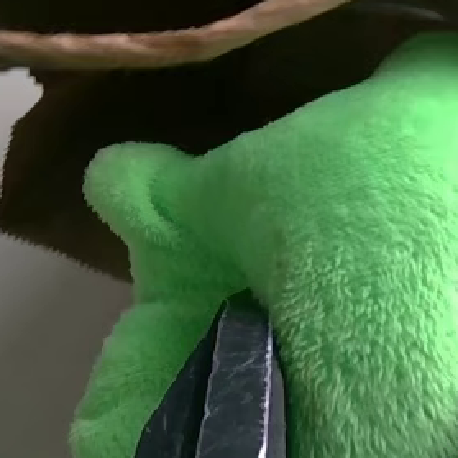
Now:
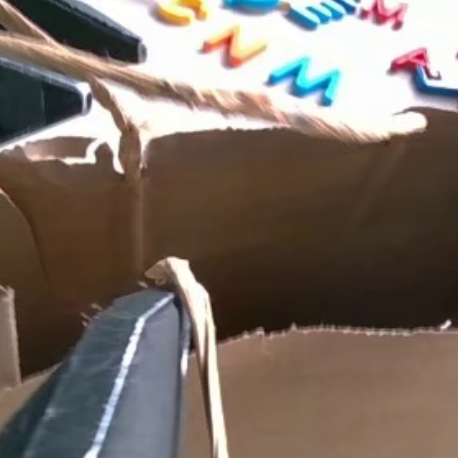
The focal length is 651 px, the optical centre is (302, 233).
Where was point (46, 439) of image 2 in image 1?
on the gripper
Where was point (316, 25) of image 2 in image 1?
out of view
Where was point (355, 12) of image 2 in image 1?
out of view
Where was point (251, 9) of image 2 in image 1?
out of view
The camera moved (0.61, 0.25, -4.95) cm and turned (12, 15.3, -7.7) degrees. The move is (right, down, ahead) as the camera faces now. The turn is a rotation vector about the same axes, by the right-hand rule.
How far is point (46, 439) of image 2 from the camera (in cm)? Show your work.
Match in image 1: it moves with the camera, so can't triangulate
Depth ≈ 6.3 cm
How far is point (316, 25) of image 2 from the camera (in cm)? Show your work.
Match in image 1: out of view, so can't triangulate
Depth ≈ 54.3 cm
